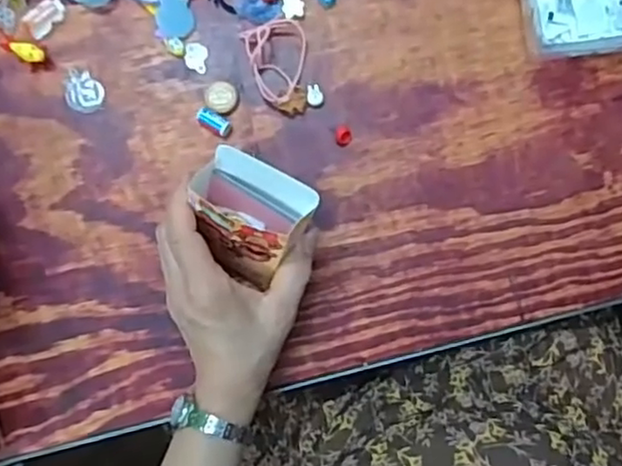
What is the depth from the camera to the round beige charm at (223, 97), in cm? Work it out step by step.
Opposite edges: (204, 97), (239, 97)
Real size parallel to the image plane ~ 2.5 cm
Size in the image = 239 - 204 = 35 px
Focal length ~ 650 px
Depth = focal length * real size / size in the image = 650 * 2.5 / 35 = 46.4 cm
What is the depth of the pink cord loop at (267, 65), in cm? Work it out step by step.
Opposite edges: (268, 21), (298, 115)
Real size parallel to the image plane ~ 7.1 cm
Size in the image = sqrt((298 - 268)**2 + (115 - 21)**2) = 99 px
Depth = focal length * real size / size in the image = 650 * 7.1 / 99 = 46.6 cm
